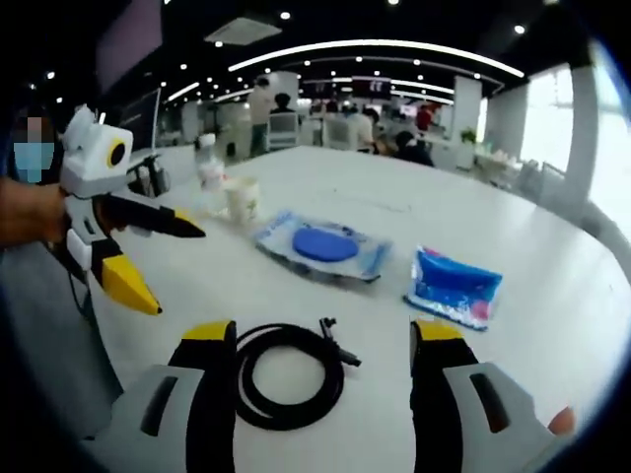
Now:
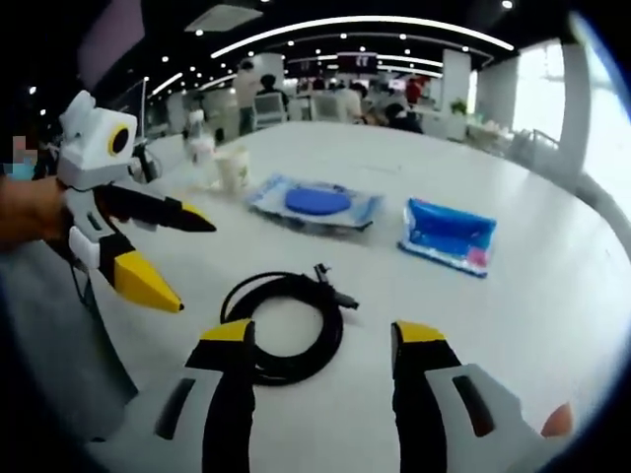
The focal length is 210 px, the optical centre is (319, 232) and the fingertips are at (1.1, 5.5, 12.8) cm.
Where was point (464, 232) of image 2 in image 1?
[469, 284]
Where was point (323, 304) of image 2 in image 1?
[326, 359]
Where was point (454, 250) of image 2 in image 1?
[458, 304]
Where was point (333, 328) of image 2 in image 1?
[334, 381]
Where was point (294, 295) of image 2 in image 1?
[297, 345]
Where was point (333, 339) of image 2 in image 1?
[334, 391]
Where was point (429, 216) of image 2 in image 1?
[436, 269]
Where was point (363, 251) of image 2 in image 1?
[369, 303]
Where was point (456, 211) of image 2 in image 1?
[464, 265]
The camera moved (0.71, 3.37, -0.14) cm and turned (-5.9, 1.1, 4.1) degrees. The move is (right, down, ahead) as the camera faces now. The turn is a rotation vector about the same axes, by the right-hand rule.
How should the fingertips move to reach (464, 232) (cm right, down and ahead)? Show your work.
Same point in image 1: (469, 284)
Lens distortion: too large to triangulate
Estimated depth ≈ 22.9 cm
Right of the camera ≈ 19.3 cm
Down from the camera ≈ -0.1 cm
Offset = (right, down, depth) − fingertips = (19.3, -0.1, 22.9) − (1.1, 5.5, 12.8) = (18.2, -5.6, 10.1) cm
Is that point where the fingertips would close? no
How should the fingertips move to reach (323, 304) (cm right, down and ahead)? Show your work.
Same point in image 1: (326, 359)
Lens distortion: too large to triangulate
Estimated depth ≈ 18.2 cm
Right of the camera ≈ 0.4 cm
Down from the camera ≈ 6.6 cm
Offset = (right, down, depth) − fingertips = (0.4, 6.6, 18.2) − (1.1, 5.5, 12.8) = (-0.7, 1.1, 5.4) cm
Is that point where the fingertips would close? no
